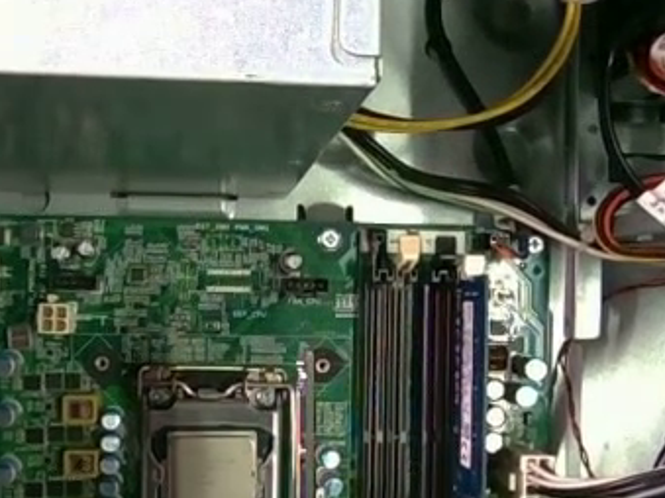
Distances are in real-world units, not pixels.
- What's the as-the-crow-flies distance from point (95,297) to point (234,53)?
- 6.0 inches.
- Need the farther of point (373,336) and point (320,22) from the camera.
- Point (373,336).
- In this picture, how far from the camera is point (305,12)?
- 5.0 inches.
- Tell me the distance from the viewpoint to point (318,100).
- 5.5 inches.
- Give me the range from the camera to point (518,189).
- 11.4 inches.
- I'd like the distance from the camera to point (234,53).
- 5.0 inches.
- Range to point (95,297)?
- 10.1 inches.
